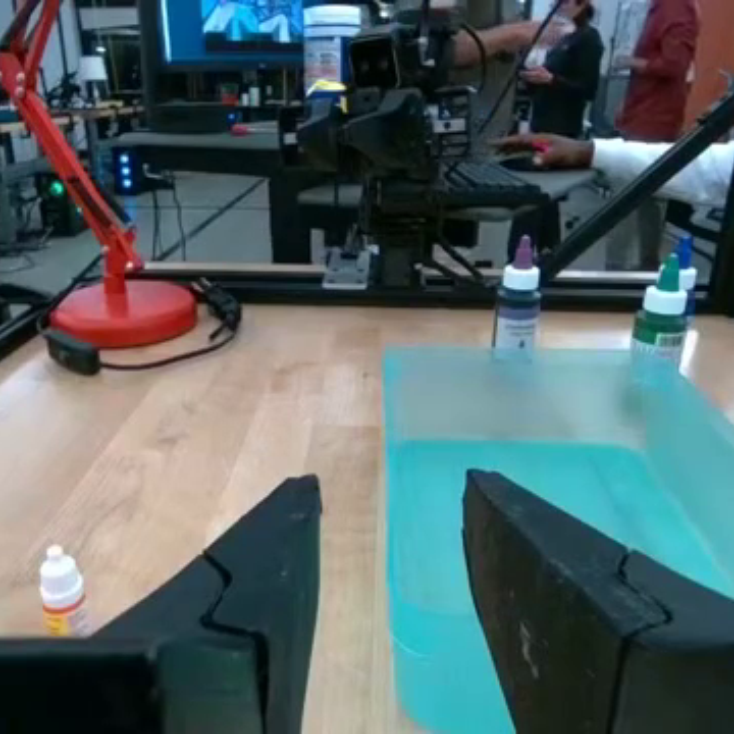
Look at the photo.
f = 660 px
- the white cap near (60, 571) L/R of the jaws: left
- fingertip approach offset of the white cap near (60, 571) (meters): 0.137
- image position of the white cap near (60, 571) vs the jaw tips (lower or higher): lower
